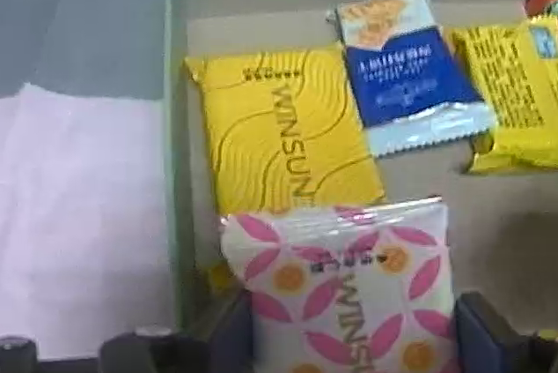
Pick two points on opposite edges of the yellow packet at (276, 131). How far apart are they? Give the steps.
True size: about 5.7 cm
Edges: (206, 147), (357, 115)
Size in the image = sqrt((357 - 206)^2 + (147 - 115)^2) = 154 px
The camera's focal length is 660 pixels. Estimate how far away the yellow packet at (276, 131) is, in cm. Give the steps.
Distance from the camera = focal length * true size / size in the image = 660 * 5.7 / 154 = 24.4 cm
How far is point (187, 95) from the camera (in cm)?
24.9
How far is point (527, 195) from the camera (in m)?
0.257
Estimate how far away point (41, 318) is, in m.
0.206
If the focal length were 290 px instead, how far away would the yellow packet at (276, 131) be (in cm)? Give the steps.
Distance from the camera = focal length * true size / size in the image = 290 * 5.7 / 154 = 10.7 cm
